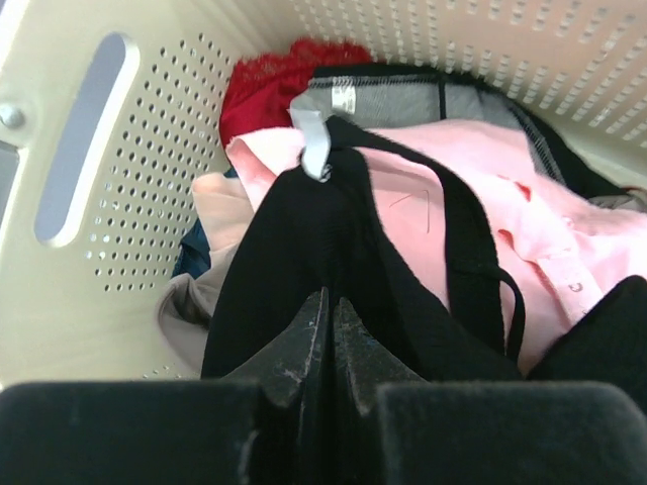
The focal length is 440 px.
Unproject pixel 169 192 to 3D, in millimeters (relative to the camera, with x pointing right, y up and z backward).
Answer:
(-103, 33, -295)

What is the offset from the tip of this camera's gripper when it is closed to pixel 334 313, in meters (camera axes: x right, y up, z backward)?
(0.000, 0.001, 0.029)

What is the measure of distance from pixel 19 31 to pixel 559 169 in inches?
10.94

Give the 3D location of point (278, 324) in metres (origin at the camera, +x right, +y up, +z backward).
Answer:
(-0.015, -0.027, -0.146)

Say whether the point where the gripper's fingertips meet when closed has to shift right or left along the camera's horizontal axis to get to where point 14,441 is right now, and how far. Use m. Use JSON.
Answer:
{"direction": "left", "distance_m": 0.025}

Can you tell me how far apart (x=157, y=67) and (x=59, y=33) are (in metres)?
0.057

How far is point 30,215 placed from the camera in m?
0.215

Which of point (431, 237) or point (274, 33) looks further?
point (274, 33)

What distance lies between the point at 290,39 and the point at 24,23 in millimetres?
155

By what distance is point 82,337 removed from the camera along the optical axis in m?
0.254

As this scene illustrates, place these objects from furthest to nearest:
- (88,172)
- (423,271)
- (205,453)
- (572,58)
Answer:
(88,172) > (572,58) > (423,271) > (205,453)

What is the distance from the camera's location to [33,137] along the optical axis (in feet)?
0.668

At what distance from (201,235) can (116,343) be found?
92 mm

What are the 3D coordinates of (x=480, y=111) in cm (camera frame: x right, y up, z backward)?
(9.6, 8.0, -26.3)

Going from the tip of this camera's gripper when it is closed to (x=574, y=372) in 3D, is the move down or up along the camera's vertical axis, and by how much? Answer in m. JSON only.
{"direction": "down", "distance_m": 0.028}

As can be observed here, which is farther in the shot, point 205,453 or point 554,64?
point 554,64

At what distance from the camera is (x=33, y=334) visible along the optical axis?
0.228 meters

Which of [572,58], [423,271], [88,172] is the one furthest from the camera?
[88,172]

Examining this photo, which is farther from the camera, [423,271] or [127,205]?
[127,205]

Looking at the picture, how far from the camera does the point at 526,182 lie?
211 millimetres

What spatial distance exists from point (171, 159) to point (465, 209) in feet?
0.631

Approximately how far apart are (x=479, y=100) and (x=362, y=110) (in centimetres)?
7.2

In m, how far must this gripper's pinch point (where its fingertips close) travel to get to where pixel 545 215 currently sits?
0.111

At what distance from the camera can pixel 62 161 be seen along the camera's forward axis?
227 mm

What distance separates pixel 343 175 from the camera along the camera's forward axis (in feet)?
0.533

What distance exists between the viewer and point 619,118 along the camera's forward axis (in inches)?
9.63

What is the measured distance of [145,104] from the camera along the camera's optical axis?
0.819ft
